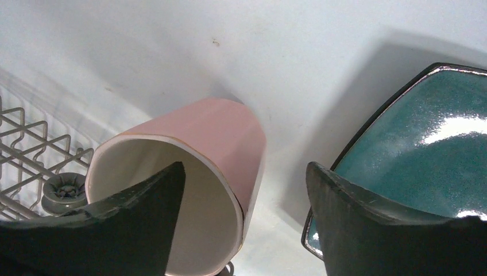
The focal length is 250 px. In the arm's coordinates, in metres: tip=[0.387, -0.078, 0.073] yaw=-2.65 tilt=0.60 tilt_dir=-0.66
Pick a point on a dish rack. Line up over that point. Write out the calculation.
Dish rack: pixel (45, 150)
Going straight down, the gripper lands at: (263, 137)
Gap right in the image ≈ -0.253 m
Gap up in the image ≈ -0.038 m
Image right, in the arm's axes = (cos(yaw), sin(yaw)) = (cos(-2.65), sin(-2.65)) = (-0.882, -0.472)
Image up, in the arm's axes = (-sin(yaw), cos(yaw)) = (0.472, -0.882)
Move = gap right · image right + gap up · image up = -0.253 · (-0.882, -0.472) + (-0.038) · (0.472, -0.882) = (0.205, 0.153) m
Goal = tip + move = (0.387, -0.078) + (0.205, 0.153) = (0.592, 0.075) m
Length of the move = √(0.205² + 0.153²) = 0.256 m
Already lined up (within 0.02 m)? 0.256 ≥ 0.02, so no
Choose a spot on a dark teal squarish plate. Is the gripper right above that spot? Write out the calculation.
Dark teal squarish plate: pixel (416, 149)
Going straight down, the gripper lands at: (263, 137)
Gap right in the image ≈ 0.108 m
Gap up in the image ≈ 0.002 m
Image right, in the arm's axes = (cos(yaw), sin(yaw)) = (cos(-2.65), sin(-2.65)) = (-0.882, -0.472)
Image up, in the arm's axes = (-sin(yaw), cos(yaw)) = (0.472, -0.882)
Move = gap right · image right + gap up · image up = 0.108 · (-0.882, -0.472) + 0.002 · (0.472, -0.882) = (-0.094, -0.053) m
Goal = tip + move = (0.387, -0.078) + (-0.094, -0.053) = (0.293, -0.131) m
Length of the move = √((-0.094)² + (-0.053)²) = 0.108 m
Lined up (within 0.02 m)? 0.108 ≥ 0.02, so no
